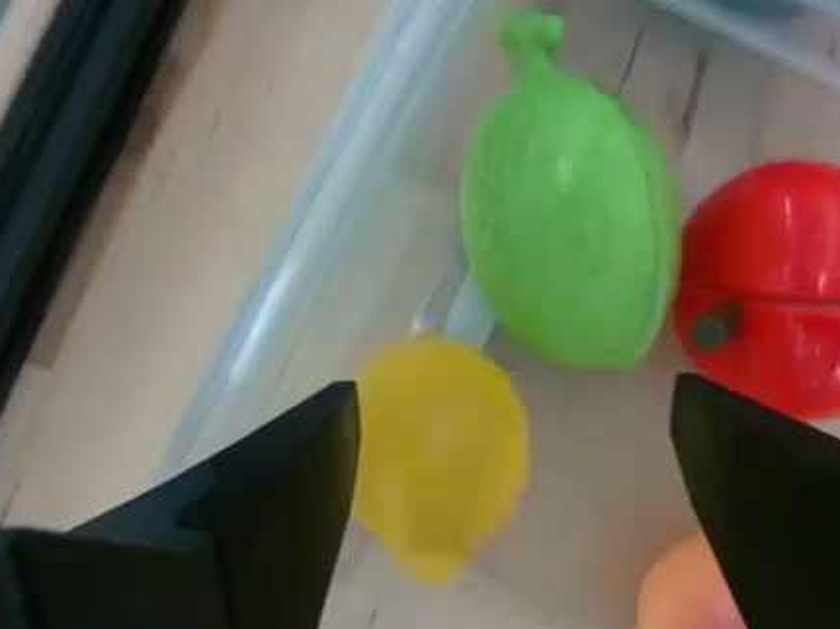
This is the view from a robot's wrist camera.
A robot computes the horizontal offset from the green fruit seen at (571, 194) to the yellow lemon in image pixels, with x increasing rightward. Is that offset negative or positive? Answer: negative
If I drag the green fruit seen at (571, 194) straight toward the yellow lemon, which way does it move in the image, right or left? Answer: left
If the photo is trimmed a little at a time from the top, which of the green fruit seen at (571, 194) or the yellow lemon gets cut off first? Answer: the green fruit
Scanning the photo from top to bottom, do you reach the yellow lemon after the green fruit seen at (571, 194)? Answer: yes
